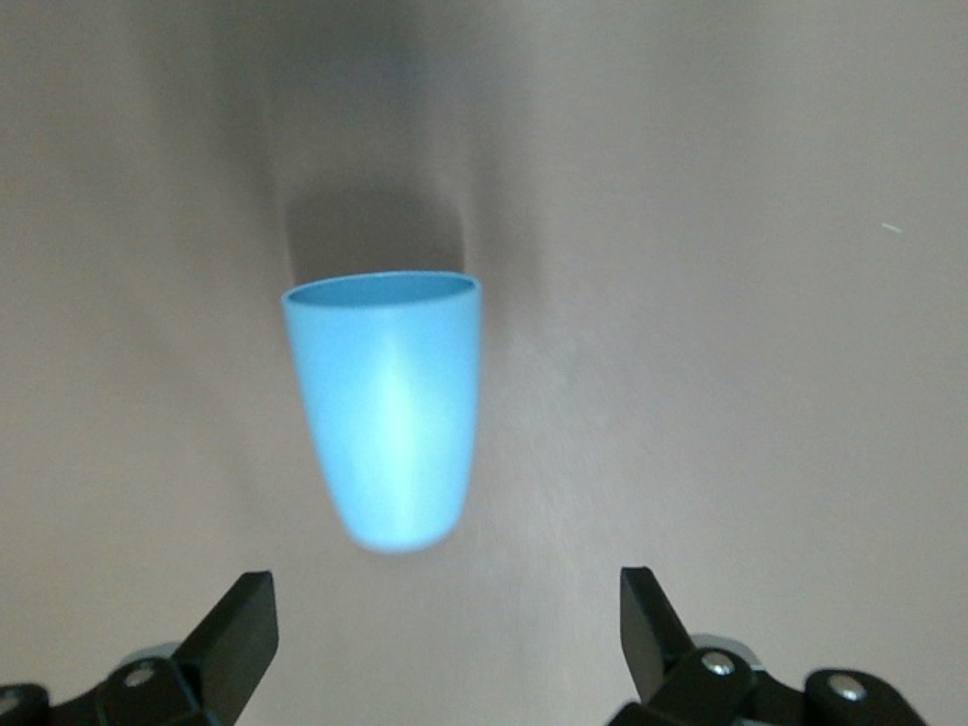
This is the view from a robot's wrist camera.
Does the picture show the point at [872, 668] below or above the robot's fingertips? The point at [872, 668] appears below the robot's fingertips in the picture.
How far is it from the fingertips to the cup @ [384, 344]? I estimate 0.080 m.
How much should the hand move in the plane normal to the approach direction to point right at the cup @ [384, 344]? It's 0.024 m to the left and 0.062 m up.
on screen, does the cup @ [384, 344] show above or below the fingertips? In the picture, the cup @ [384, 344] is above the fingertips.
